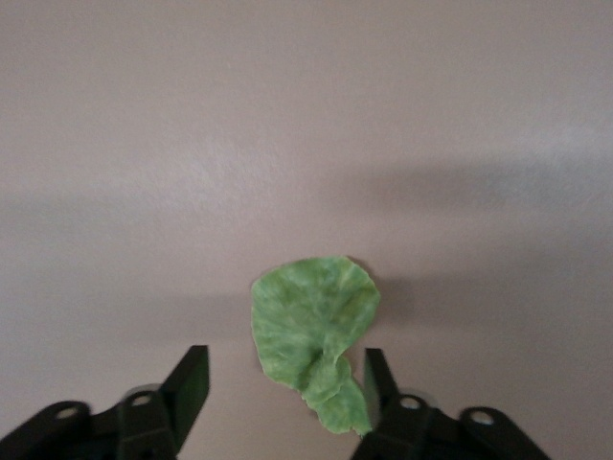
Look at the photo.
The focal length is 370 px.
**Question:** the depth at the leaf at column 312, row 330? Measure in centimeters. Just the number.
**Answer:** 26.3

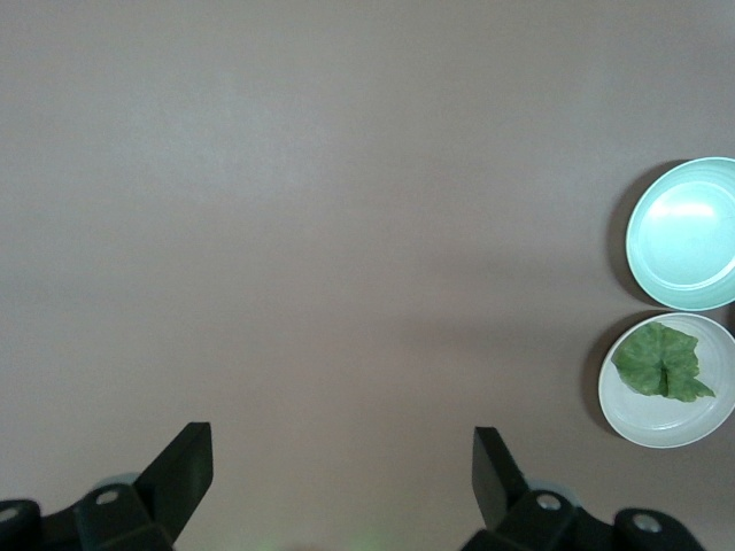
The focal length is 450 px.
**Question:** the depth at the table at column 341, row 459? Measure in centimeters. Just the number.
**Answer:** 65.4

